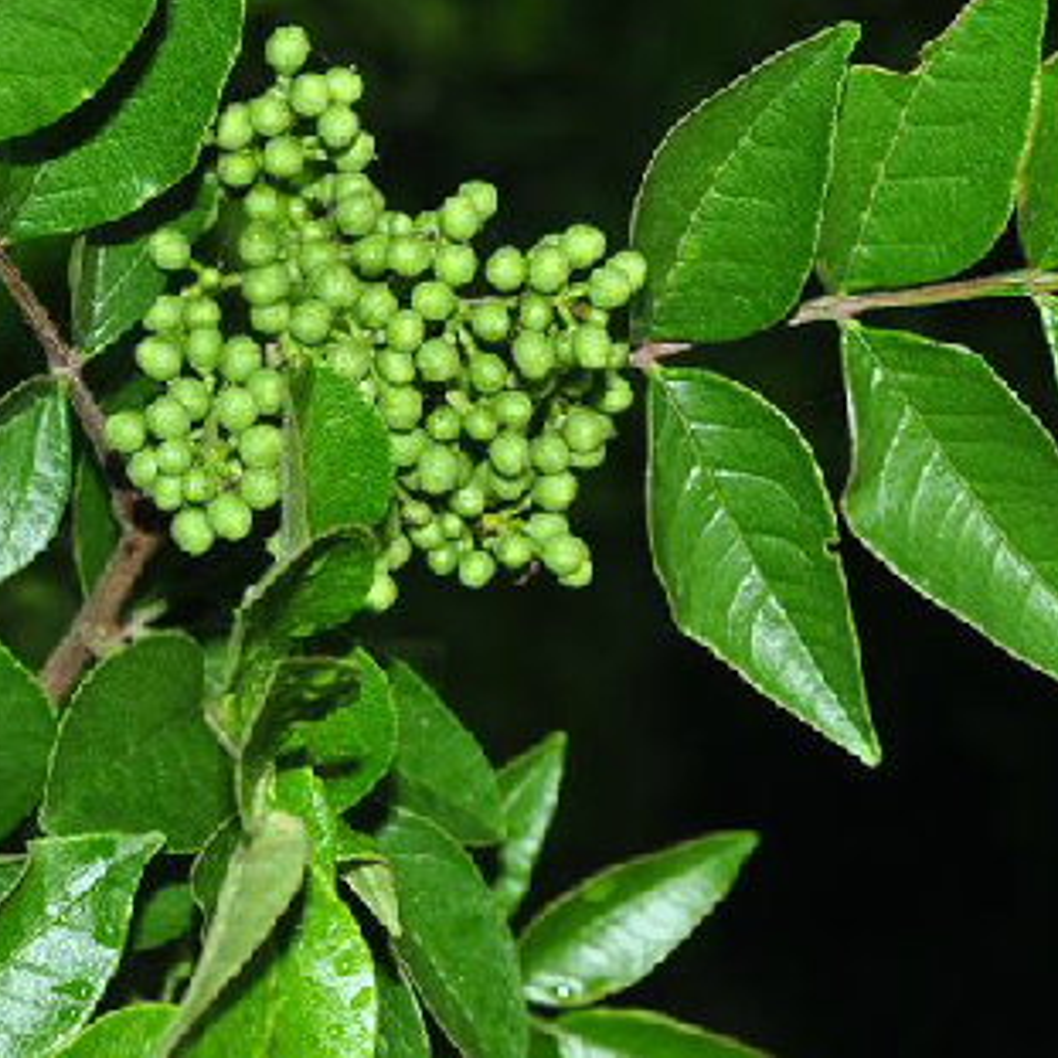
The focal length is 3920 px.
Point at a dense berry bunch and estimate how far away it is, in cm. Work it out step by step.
Pixel: (382, 328)
Opposite edges: (171, 233), (580, 471)
Size in the image = √((580 - 171)² + (471 - 233)²) = 473 px
Real size ≈ 5.2 cm
Distance from the camera = focal length × real size / size in the image = 3920 × 5.2 / 473 = 43.1 cm
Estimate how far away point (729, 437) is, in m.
0.444
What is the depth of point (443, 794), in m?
0.448
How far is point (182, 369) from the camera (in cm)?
43.5
